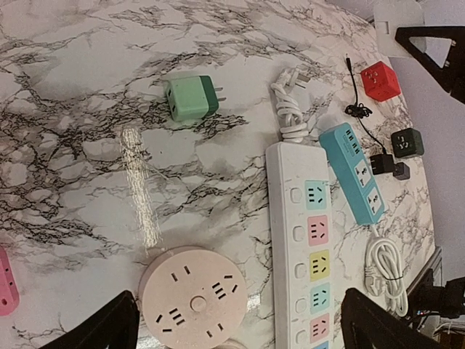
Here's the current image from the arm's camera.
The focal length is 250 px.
If this photo were flipped top-to-bottom, would the green adapter appear to the left or right of the socket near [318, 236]?
Answer: Left.
Which would survive longer if the image were gradually cropped from the left: the green adapter or the socket?
Answer: The socket.
